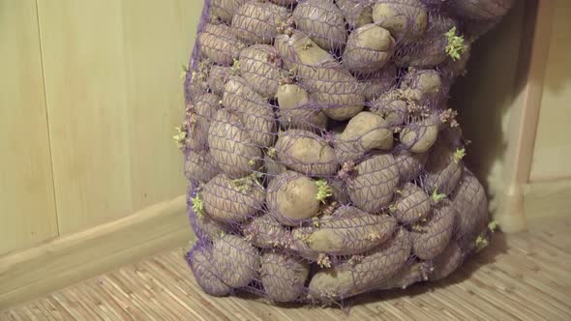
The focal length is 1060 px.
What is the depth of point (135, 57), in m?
1.313
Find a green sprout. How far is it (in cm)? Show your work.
Location: (454, 44)
Opposite edges: (452, 27), (457, 59)
Apparent span = sqrt((457 - 452)^2 + (59 - 27)^2) = 32 px
Actual span ≈ 3.8 cm
Depth = focal length * actual span / apparent span = 1060 * 3.8 / 32 = 125.9 cm
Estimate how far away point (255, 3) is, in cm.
123.7
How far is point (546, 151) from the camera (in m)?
1.463
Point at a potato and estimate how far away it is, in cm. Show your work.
Location: (345, 233)
Opposite edges: (293, 241), (396, 224)
Apparent span = sqrt((396 - 293)^2 + (241 - 224)^2) = 104 px
Actual span ≈ 12.0 cm
Depth = focal length * actual span / apparent span = 1060 * 12.0 / 104 = 122.3 cm
